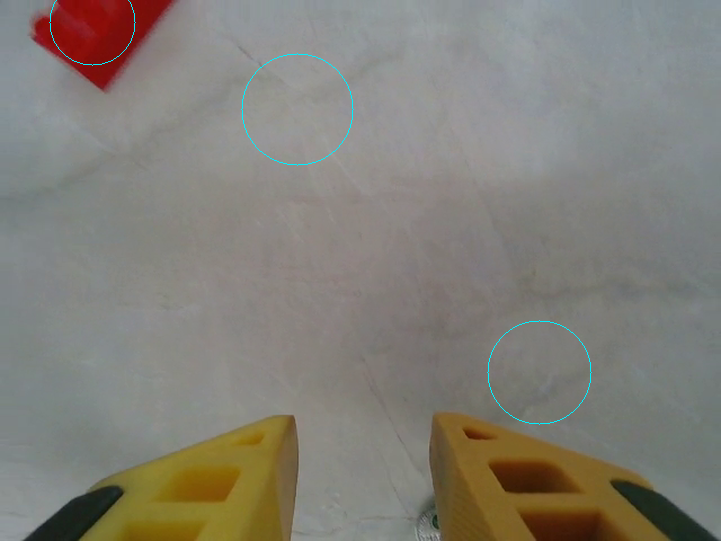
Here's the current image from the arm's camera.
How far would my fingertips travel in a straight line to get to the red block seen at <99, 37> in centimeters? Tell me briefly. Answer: 20.2 cm, roughly.
